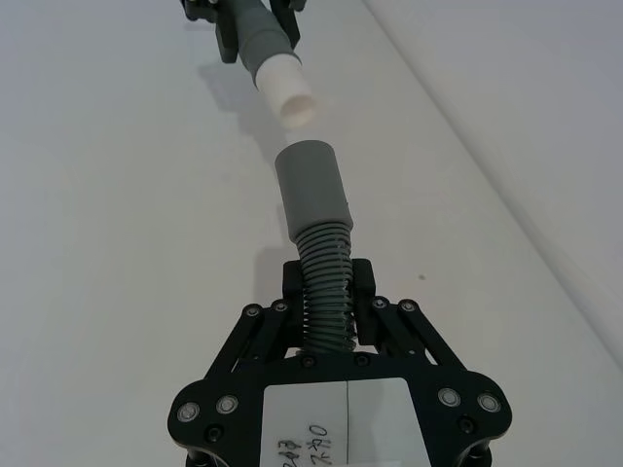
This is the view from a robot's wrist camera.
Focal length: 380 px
hey which is further back, pixel (423,160) or pixel (311,396) Answer: pixel (423,160)
farther from camera: pixel (367,394) than pixel (106,81)? Answer: nope
pixel (480,241) or pixel (163,294) nearer to camera Answer: pixel (163,294)
Is pixel (191,45) less than 20 cm out from the lens? Answer: nope
What distance separates pixel (423,160) from pixel (480,241)? A rough figure will do. Answer: 10 cm
How much is the distance from pixel (163,294) to pixel (311,396)? A rough figure will do. Answer: 20 cm
What is the true 3D distance from pixel (191,45) to pixel (106,81)? A rough figure will do. Answer: 10 cm
